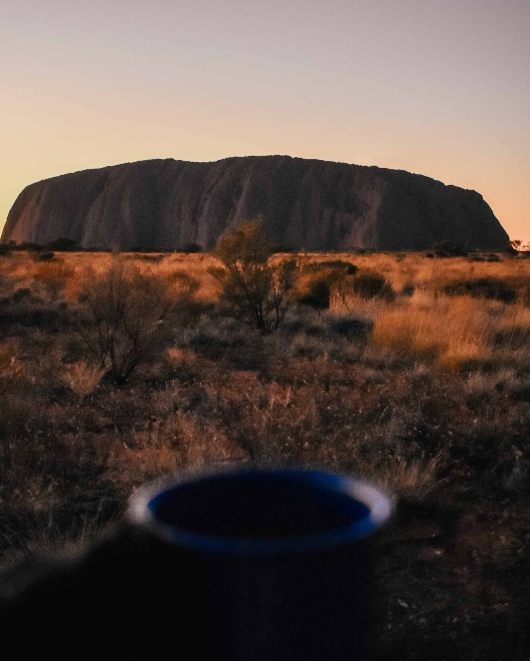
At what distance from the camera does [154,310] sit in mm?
9833

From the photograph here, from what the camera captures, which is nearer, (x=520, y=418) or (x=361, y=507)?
(x=361, y=507)

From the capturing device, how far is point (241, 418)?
22.6ft

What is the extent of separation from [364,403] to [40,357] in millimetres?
5570

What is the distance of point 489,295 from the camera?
2050cm

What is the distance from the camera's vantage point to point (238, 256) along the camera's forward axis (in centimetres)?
1464

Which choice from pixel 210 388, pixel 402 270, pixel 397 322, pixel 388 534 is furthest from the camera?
pixel 402 270

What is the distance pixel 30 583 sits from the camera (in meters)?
3.16

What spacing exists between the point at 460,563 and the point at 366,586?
249 cm

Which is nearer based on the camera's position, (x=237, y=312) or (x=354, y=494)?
(x=354, y=494)

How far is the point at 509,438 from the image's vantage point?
20.3 feet

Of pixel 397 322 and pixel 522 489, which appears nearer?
pixel 522 489

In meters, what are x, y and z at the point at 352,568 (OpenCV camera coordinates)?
(0.19, 0.53, 1.57)

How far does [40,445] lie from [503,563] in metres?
3.70

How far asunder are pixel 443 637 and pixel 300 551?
6.53ft

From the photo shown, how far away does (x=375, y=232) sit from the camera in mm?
78697

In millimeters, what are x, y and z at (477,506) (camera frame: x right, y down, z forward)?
(1438, 1189, 4800)

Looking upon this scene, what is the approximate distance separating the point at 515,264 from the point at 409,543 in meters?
34.9

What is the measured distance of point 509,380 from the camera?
8.77 metres

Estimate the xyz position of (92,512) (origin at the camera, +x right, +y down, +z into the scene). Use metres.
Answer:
(-1.07, 1.13, 4.39)

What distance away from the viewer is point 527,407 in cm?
758

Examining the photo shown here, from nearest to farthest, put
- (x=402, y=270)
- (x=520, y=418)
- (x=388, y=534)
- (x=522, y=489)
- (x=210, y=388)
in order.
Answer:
(x=388, y=534), (x=522, y=489), (x=520, y=418), (x=210, y=388), (x=402, y=270)

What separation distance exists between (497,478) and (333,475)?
3926 millimetres
